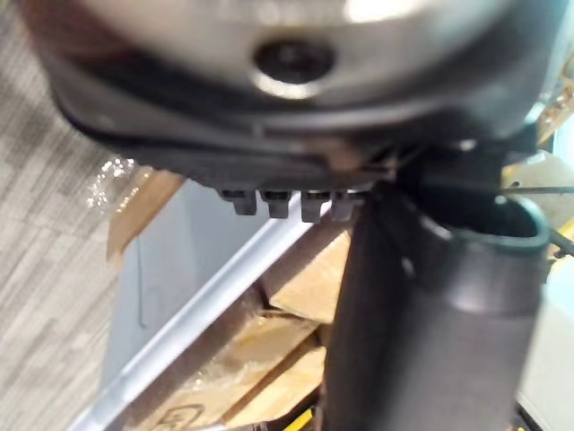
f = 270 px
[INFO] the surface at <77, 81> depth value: 4.4cm.
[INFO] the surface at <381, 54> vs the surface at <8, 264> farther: The surface at <8, 264>.
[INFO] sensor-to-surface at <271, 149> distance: 5.4cm.
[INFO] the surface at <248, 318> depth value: 31.6cm.
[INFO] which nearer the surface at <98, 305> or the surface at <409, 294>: The surface at <409, 294>.
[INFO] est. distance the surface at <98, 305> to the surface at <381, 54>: 137.8cm.
